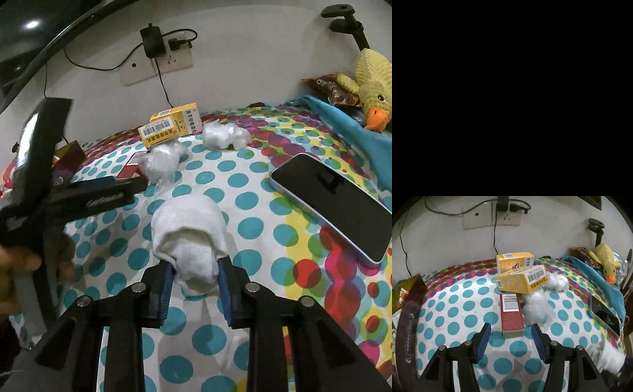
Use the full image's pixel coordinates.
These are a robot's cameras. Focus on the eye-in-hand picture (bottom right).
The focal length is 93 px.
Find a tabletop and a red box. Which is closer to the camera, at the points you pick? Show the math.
Tabletop: pixel (455, 310), depth ≈ 15.1 cm
Red box: pixel (511, 315), depth ≈ 11.8 cm
Comparison: 11.8 < 15.1
Closer to the camera: red box
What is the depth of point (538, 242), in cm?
27.3
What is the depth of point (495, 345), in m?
0.119
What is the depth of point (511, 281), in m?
0.137
